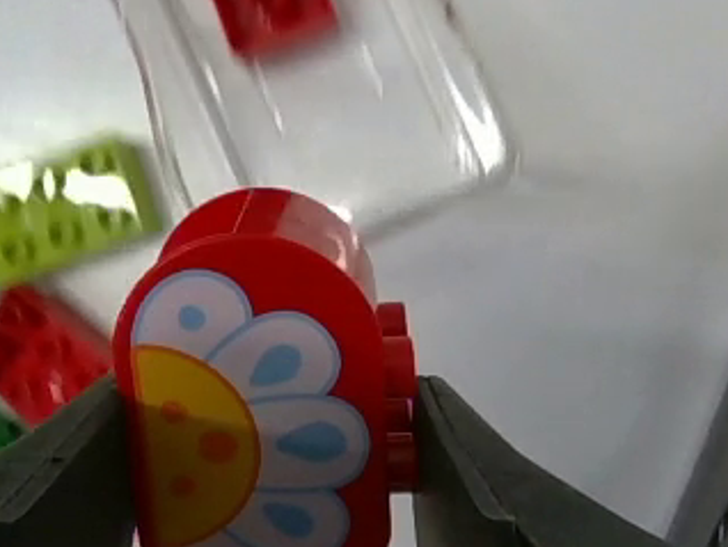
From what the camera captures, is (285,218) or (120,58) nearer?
(285,218)

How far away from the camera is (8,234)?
26.6 cm

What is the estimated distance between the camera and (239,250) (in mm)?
121

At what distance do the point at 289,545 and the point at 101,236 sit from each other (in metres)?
0.156

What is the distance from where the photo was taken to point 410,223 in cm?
27.6

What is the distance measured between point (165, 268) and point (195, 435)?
0.025 meters

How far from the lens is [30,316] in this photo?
0.269m

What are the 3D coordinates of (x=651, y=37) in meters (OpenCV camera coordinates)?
(0.084, -0.069, 0.268)

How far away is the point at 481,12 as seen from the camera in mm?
271

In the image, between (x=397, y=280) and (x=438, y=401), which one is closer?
(x=438, y=401)

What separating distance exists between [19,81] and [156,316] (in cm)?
19.2

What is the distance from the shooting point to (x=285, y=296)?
12.3 cm

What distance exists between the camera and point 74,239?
263 mm

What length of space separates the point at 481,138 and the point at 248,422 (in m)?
0.166

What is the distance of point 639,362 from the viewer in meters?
0.273

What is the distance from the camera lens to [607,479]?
275 mm

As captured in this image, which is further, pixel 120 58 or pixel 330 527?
pixel 120 58

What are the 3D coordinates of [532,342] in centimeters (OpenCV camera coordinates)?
(5.0, 2.1, 27.5)

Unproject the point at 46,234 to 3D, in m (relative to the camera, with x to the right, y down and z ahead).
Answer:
(-0.095, -0.012, 0.263)

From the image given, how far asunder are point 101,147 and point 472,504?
0.669ft

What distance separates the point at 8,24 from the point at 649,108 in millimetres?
201
